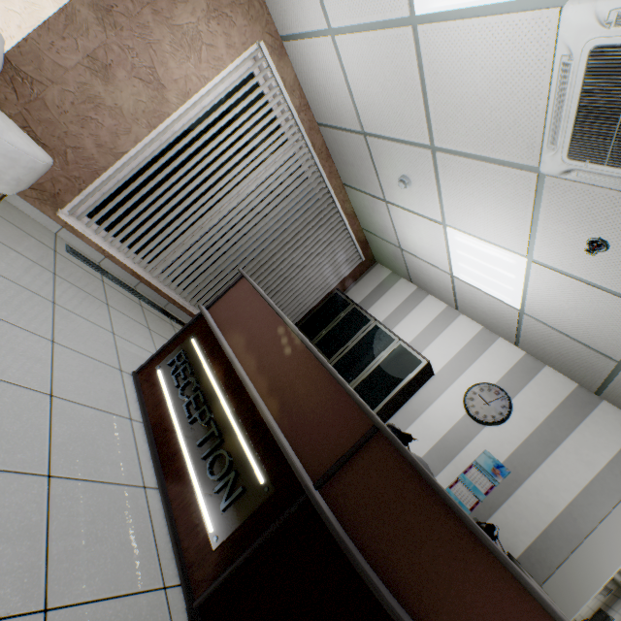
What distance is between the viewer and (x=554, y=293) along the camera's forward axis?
10.1 feet

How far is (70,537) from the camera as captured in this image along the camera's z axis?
1230mm

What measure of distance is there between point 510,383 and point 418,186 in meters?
2.96

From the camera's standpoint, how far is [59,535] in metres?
1.21

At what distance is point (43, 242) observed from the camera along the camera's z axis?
2.95 metres

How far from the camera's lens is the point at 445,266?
436cm

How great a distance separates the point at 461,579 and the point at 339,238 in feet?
15.8

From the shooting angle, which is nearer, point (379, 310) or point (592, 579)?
point (592, 579)

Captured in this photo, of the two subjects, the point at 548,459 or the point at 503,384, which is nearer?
the point at 548,459

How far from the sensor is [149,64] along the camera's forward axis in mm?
3055

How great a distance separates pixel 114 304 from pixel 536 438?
5.14m

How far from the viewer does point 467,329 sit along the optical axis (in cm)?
494

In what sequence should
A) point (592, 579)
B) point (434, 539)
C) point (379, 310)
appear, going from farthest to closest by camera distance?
1. point (379, 310)
2. point (592, 579)
3. point (434, 539)

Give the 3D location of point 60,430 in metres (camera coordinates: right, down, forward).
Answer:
(-1.25, 0.60, 1.56)

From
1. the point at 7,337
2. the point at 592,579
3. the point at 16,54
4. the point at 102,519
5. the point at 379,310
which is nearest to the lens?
the point at 102,519

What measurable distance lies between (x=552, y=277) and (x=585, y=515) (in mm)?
2633

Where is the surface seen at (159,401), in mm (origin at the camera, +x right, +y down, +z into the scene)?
(-1057, 636, 2176)

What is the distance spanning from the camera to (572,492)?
348 cm

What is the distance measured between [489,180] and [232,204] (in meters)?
2.96

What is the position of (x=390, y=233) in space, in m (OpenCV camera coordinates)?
(1.28, -1.23, 4.96)

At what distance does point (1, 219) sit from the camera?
2.64 metres

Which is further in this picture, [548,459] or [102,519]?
[548,459]

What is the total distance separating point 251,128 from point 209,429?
3774 mm
